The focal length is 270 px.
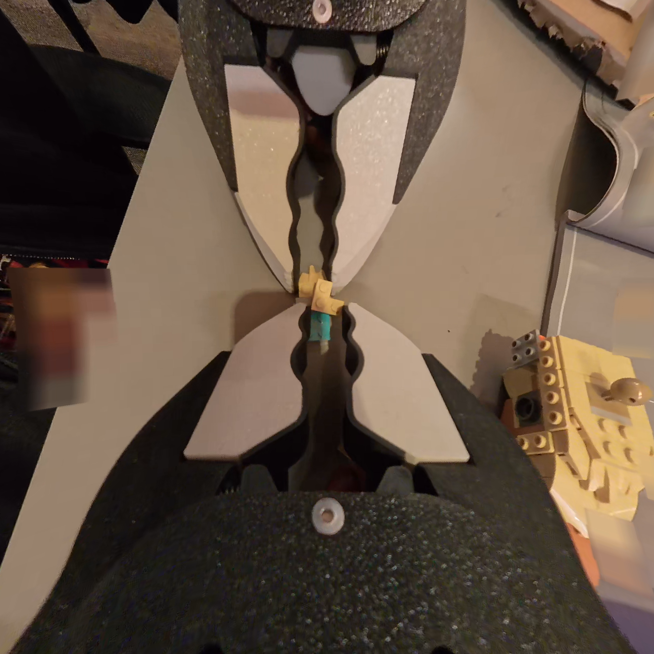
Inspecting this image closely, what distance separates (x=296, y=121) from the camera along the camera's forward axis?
0.103 meters

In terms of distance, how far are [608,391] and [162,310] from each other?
208 millimetres

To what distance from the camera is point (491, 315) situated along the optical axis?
164 mm

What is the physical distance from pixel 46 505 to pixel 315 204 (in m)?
0.209

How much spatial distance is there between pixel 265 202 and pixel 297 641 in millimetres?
129

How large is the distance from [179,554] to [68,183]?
248 mm

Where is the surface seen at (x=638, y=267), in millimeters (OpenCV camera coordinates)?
(194, -37, 171)

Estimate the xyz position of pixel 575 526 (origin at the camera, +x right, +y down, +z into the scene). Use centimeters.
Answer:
(9.0, 7.2, 9.9)

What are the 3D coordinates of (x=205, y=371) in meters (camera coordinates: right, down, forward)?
(-0.038, 0.014, 0.086)

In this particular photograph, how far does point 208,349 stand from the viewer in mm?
150

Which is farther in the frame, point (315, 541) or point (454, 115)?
point (454, 115)

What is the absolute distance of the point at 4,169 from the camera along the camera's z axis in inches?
6.01

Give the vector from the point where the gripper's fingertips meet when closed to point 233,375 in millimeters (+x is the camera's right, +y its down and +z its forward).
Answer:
(-29, 25, -59)

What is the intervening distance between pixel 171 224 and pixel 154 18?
1.679m

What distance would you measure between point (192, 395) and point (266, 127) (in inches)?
3.95

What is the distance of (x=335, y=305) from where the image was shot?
0.139 metres

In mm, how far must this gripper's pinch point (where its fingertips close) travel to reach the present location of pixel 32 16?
1839

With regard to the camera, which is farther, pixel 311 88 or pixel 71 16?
pixel 71 16

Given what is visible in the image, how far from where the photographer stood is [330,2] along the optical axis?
0.275 feet

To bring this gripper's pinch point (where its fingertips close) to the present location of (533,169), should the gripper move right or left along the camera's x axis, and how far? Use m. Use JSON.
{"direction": "right", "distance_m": 0.140}

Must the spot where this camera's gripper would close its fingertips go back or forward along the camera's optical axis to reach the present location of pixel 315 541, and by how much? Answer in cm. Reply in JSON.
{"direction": "back", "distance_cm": 9.8}

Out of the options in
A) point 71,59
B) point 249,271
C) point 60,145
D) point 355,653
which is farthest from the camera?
point 71,59

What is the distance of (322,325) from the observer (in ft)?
0.482

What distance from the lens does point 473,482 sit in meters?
0.059

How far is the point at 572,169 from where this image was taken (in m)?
0.188

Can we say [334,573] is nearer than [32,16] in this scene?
Yes

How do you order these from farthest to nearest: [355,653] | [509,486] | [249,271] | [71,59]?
[71,59]
[249,271]
[509,486]
[355,653]
